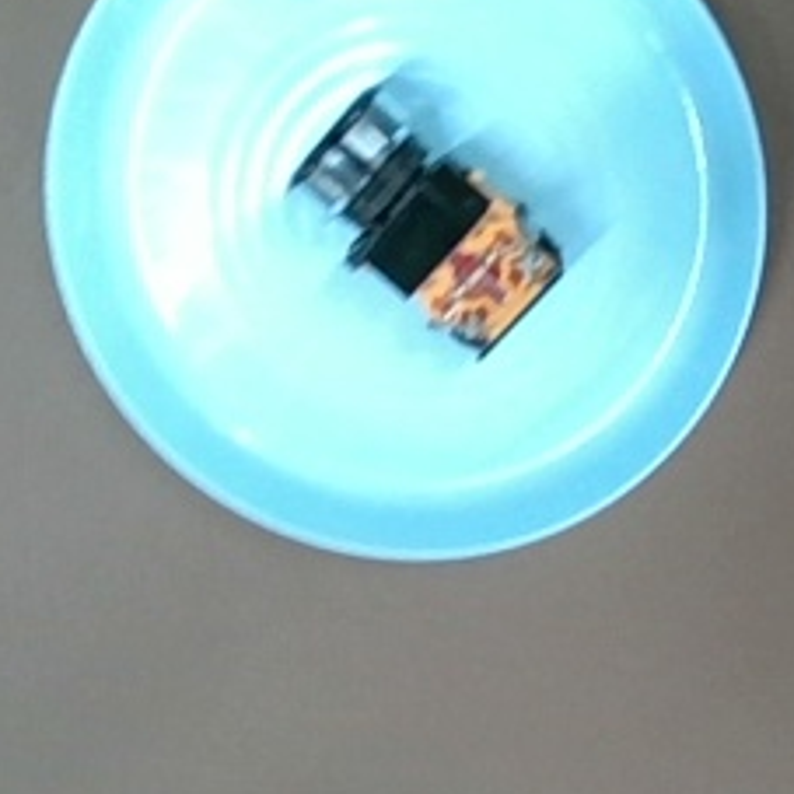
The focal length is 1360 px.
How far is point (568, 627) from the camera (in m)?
0.407
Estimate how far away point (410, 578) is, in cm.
40.3
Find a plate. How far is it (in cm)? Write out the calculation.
Location: (547, 47)
Opposite edges: (47, 197), (764, 197)
Span in pixels = 764 - 47 = 717 px
Actual span ≈ 18.5 cm
Depth = focal length × actual span / span in pixels = 1360 × 18.5 / 717 = 35.1 cm
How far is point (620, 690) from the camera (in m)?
0.414
